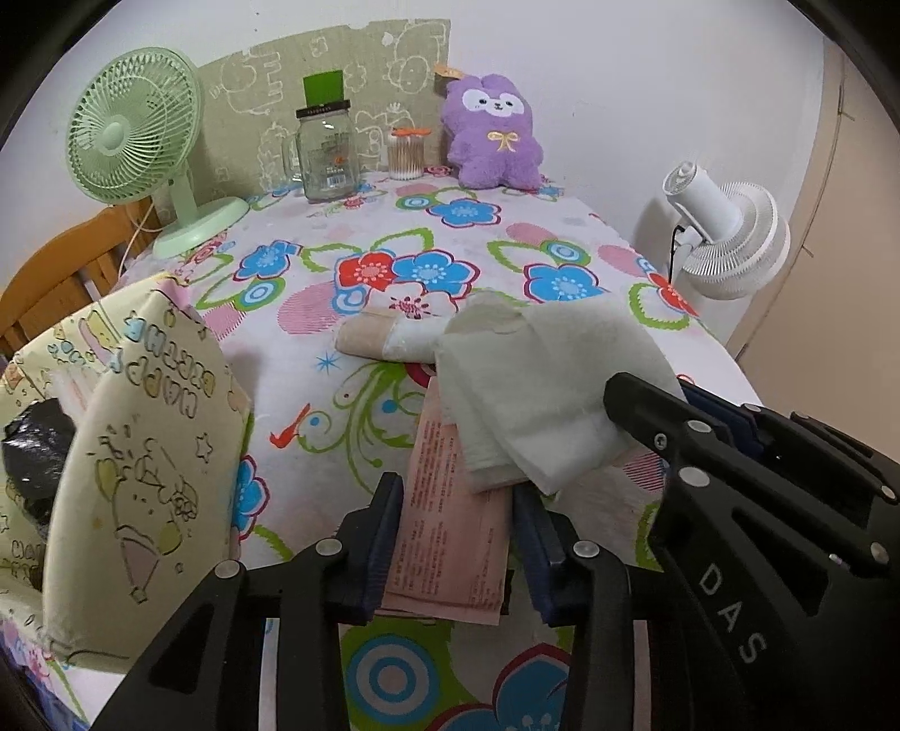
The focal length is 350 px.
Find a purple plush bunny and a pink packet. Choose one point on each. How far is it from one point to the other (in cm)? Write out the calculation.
Purple plush bunny: pixel (485, 115), depth ≈ 36.2 cm
Pink packet: pixel (448, 564), depth ≈ 10.2 cm
Difference across the image ≈ 43.9 cm
Depth difference = 36.2 - 10.2 = 26.0 cm
Total distance = √(difference across the image² + depth difference²) = √(43.9² + 26.0²) = 51.0 cm
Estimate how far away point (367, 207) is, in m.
0.369
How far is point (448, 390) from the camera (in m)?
0.126
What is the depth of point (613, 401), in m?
0.107
